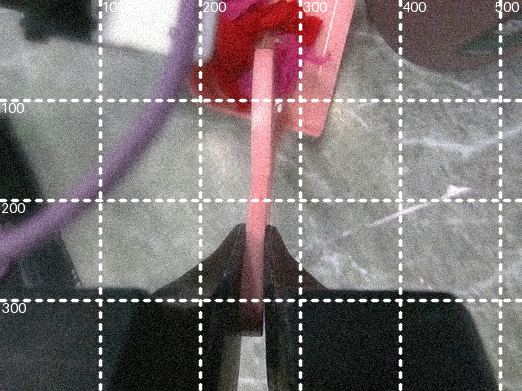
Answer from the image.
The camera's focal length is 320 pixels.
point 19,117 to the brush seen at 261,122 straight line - 36.5 cm
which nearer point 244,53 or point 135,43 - point 135,43
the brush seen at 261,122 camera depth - 15.6 cm
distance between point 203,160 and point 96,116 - 13.4 cm
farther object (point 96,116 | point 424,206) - point 96,116
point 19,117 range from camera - 37.3 cm
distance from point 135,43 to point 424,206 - 27.2 cm
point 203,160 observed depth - 33.6 cm
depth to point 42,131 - 36.9 cm
